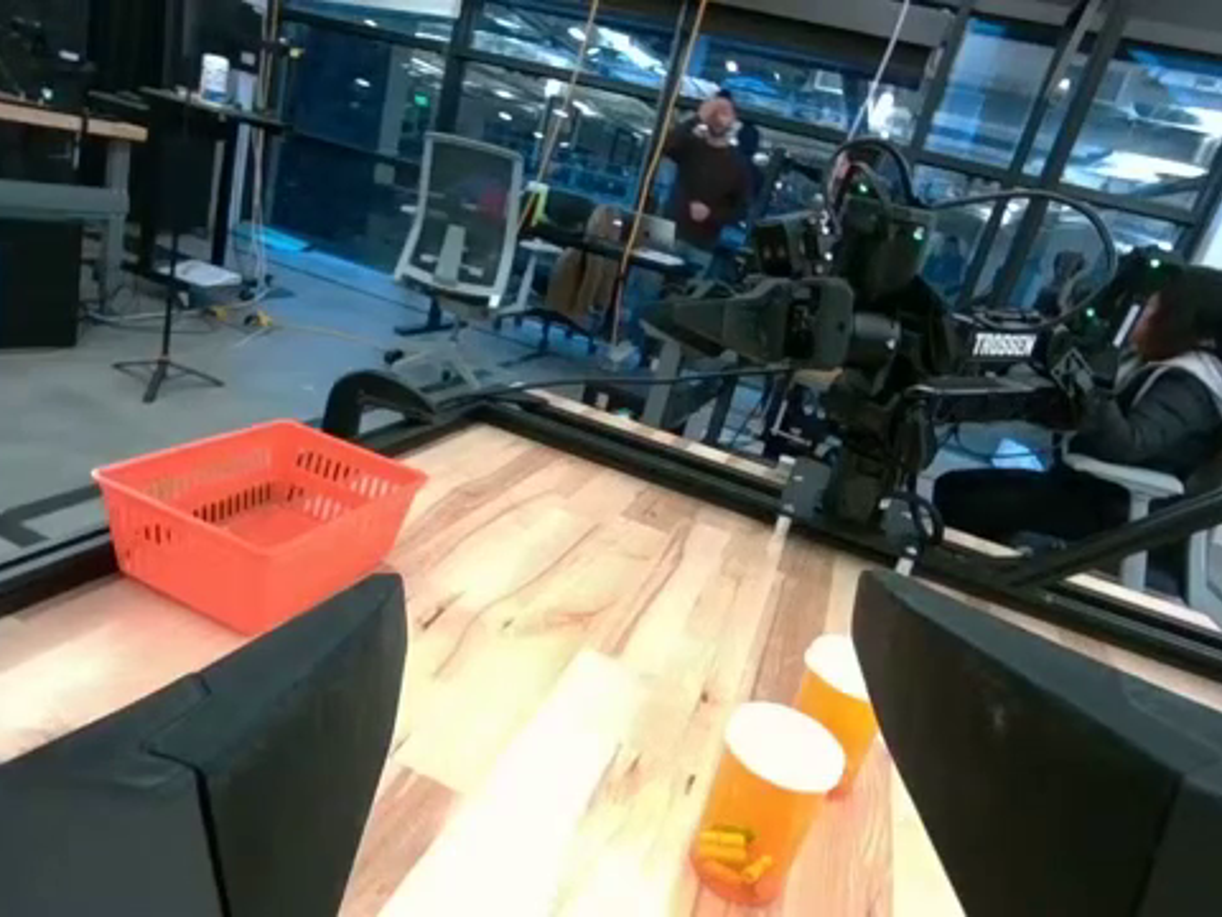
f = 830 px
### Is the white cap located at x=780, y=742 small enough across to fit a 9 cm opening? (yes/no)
yes

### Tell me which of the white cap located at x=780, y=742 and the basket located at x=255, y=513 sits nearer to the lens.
the white cap

